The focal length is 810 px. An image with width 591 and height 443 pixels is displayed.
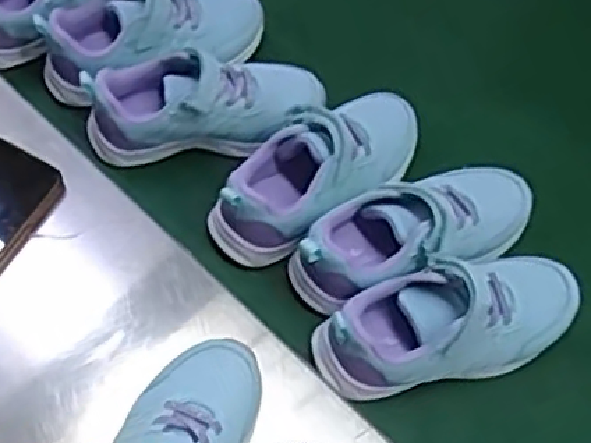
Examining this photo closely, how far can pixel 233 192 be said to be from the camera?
1.927 ft

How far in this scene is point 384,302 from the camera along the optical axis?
61.2 cm

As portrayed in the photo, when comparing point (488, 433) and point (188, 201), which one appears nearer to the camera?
point (488, 433)

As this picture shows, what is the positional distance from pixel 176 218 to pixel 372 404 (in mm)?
230

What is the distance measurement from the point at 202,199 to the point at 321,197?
12.2 cm

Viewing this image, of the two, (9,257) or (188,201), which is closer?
(9,257)

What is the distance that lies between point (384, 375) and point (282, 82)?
0.255m

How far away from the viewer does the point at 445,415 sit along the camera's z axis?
1.998ft

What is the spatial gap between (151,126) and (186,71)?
5.7 centimetres

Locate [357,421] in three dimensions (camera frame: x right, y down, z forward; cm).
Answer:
(4.2, 13.8, 56.4)

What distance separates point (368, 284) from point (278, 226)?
77 millimetres

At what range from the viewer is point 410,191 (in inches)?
23.99

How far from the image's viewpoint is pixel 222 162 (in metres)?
0.685

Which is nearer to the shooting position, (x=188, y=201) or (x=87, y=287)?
(x=87, y=287)

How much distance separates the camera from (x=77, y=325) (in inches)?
22.46

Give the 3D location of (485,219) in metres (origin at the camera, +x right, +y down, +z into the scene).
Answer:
(0.135, 0.001, 0.633)

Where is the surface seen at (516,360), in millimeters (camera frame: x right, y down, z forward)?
(152, 99, 603)

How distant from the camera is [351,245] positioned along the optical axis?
63.5 cm

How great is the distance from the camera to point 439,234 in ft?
1.930

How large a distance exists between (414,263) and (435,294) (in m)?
0.027

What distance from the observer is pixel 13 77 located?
27.94 inches
